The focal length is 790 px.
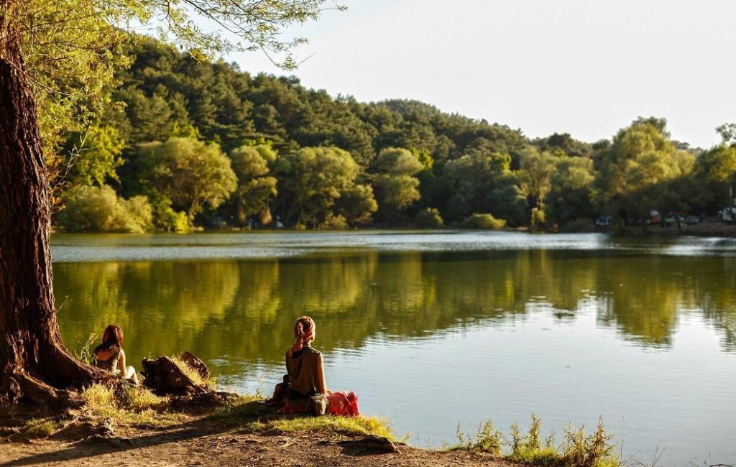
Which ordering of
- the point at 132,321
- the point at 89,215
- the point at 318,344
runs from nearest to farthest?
1. the point at 318,344
2. the point at 132,321
3. the point at 89,215

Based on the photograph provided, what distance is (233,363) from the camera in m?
12.4

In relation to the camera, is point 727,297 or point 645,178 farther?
point 645,178

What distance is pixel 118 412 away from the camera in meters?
7.44

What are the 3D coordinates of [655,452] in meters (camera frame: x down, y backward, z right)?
(2.16, -7.80, 2.83)

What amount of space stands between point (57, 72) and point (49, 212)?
497cm

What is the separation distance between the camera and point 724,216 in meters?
78.2

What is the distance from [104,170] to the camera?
2867 inches

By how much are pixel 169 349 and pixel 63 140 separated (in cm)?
755

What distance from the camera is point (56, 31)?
1072 centimetres

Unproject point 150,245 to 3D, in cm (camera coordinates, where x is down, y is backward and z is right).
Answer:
(76, -5044, -1385)

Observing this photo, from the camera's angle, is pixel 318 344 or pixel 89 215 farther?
pixel 89 215

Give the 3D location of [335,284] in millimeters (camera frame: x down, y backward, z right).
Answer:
(1673, -25781, -1065)

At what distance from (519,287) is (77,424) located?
774 inches

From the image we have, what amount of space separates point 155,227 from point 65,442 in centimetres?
7467

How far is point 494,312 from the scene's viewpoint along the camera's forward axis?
751 inches

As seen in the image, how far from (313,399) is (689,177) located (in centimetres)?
7249

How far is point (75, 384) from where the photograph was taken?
310 inches

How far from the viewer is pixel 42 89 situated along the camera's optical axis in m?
11.8

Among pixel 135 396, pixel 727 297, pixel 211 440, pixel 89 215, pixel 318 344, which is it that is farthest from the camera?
pixel 89 215

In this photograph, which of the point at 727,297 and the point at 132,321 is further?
the point at 727,297

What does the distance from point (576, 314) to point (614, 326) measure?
2.05 metres

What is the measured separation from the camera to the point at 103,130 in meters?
74.9
